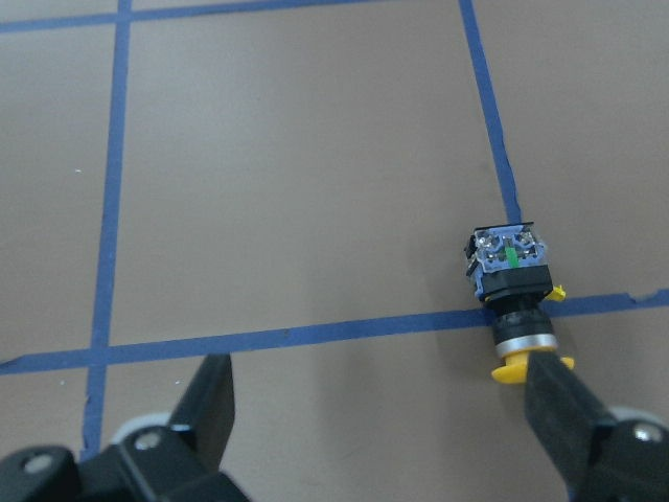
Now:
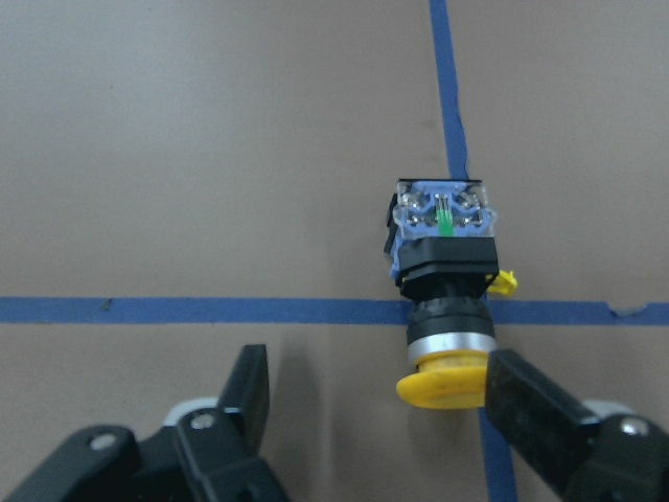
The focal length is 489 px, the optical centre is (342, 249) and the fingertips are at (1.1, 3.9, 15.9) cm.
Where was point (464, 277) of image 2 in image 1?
[529, 295]
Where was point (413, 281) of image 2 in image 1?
[494, 300]
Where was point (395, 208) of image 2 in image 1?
[476, 250]
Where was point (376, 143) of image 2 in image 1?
[448, 189]
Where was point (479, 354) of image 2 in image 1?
[546, 348]
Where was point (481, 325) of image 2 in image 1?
[545, 328]
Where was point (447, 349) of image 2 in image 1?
[525, 347]
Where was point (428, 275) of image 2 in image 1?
[505, 296]
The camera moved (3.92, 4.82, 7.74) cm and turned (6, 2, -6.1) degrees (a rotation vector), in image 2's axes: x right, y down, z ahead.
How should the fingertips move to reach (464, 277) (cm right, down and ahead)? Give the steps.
In image 1: (529, 295)
Lens distortion: small
With the camera's turn undone = (529, 295) rotated by (-6, -2, 6.1) degrees = (504, 365)
Shift in y = 365 − 277 = 88 px
Pixels from centre = 365 − 249 = 116 px
Depth = (focal length × move down − pixels from centre × move ahead) / shift = (489 × 4.82 − 116 × 7.74) / 88 = (2356.98 − 897.84) / 88 = 1459.14 / 88 = 16.6 cm
Right of the camera = (x − centre x) × depth / focal length = (464 − 342) × 16.6 / 489 = 4.1 cm
Down from the camera = (y − centre y) × depth / focal length = (277 − 249) × 16.6 / 489 = 1.0 cm
Offset = (right, down, depth) − fingertips = (4.1, 1.0, 16.6) − (1.1, 3.9, 15.9) = (3.0, -2.9, 0.7) cm
Between the fingers? no
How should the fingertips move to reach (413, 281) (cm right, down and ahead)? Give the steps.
In image 1: (494, 300)
Lens distortion: small
With the camera's turn undone = (494, 300) rotated by (-6, -2, 6.1) degrees = (469, 367)
Shift in y = 367 − 281 = 86 px
Pixels from centre = 367 − 249 = 118 px
Depth = (focal length × move down − pixels from centre × move ahead) / shift = (489 × 4.82 − 118 × 7.74) / 86 = (2356.98 − 913.32) / 86 = 1443.66 / 86 = 16.8 cm
Right of the camera = (x − centre x) × depth / focal length = (413 − 342) × 16.8 / 489 = 2.4 cm
Down from the camera = (y − centre y) × depth / focal length = (281 − 249) × 16.8 / 489 = 1.1 cm
Offset = (right, down, depth) − fingertips = (2.4, 1.1, 16.8) − (1.1, 3.9, 15.9) = (1.3, -2.8, 0.9) cm
Between the fingers? no
